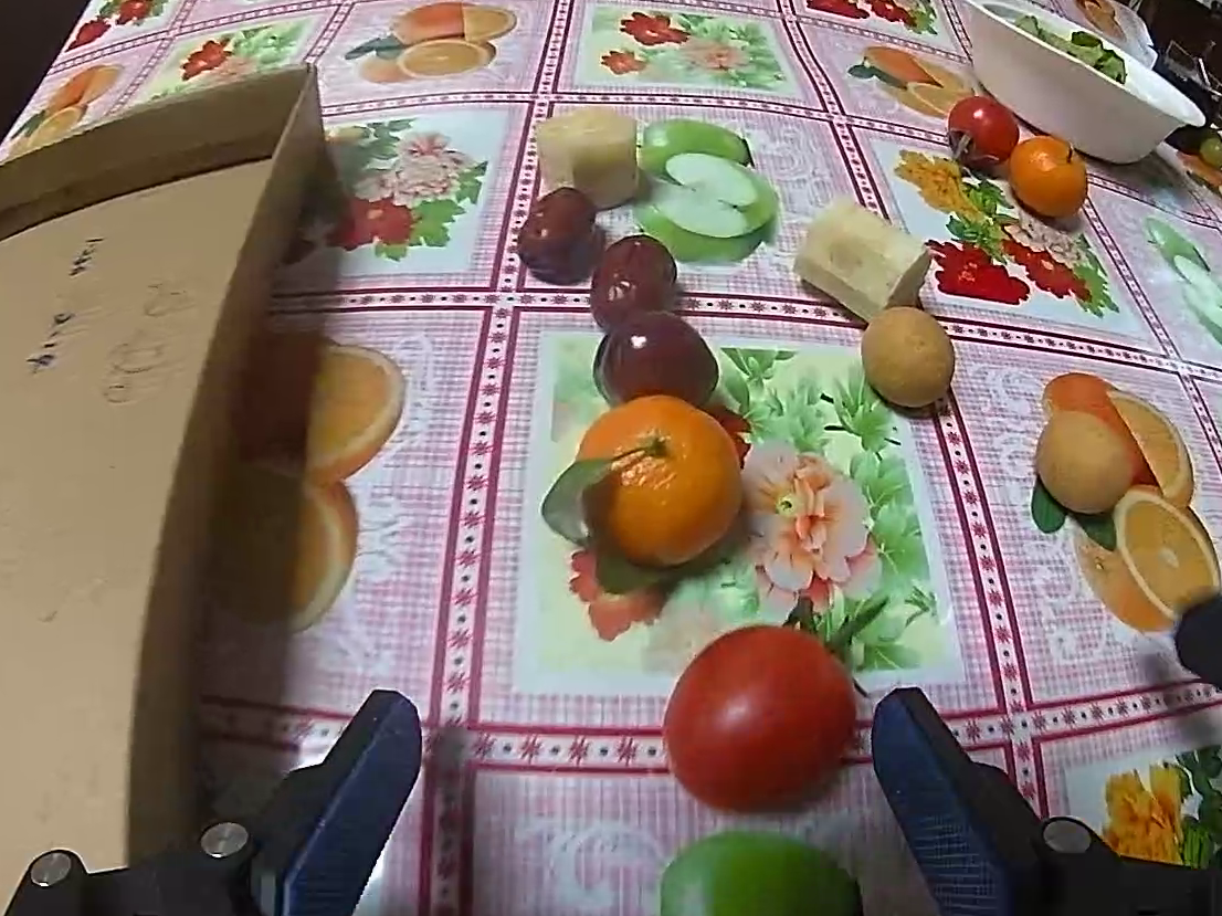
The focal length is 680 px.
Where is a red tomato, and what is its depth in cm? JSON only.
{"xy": [761, 715], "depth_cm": 10.7}
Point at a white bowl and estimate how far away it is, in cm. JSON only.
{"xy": [1055, 92], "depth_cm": 23.3}
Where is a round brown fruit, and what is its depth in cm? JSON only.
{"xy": [638, 276], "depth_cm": 16.9}
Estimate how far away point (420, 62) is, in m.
0.250
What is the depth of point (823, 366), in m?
0.179
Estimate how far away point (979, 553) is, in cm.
15.4
